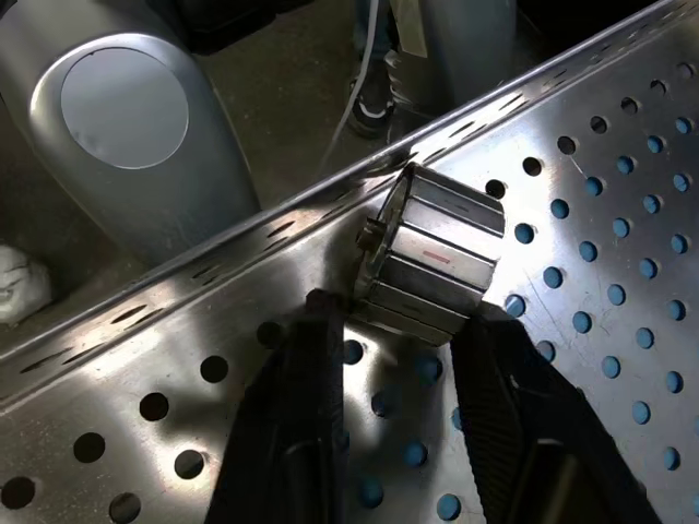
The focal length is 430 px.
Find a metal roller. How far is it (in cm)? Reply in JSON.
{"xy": [433, 240], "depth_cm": 8.4}
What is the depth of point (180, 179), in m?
0.206
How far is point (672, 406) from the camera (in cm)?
12.1
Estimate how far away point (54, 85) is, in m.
0.166
